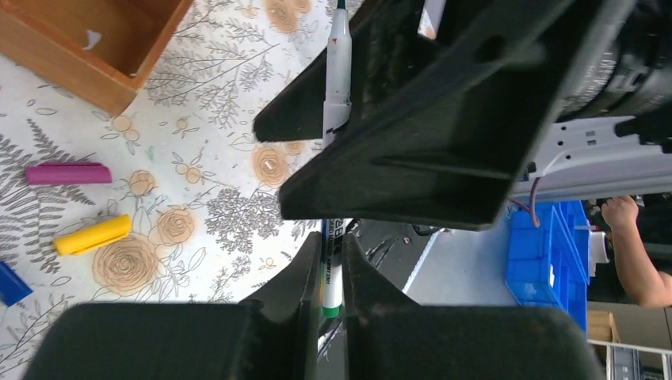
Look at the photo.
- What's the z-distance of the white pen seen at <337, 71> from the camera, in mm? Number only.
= 123
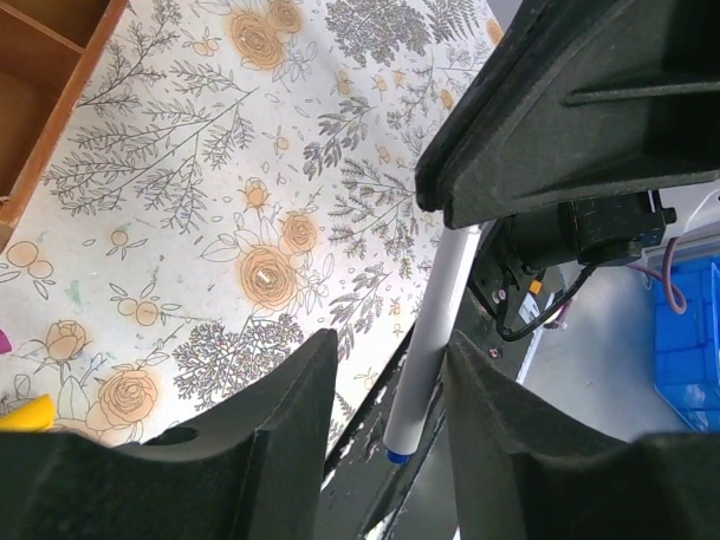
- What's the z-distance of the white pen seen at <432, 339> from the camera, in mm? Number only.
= 129
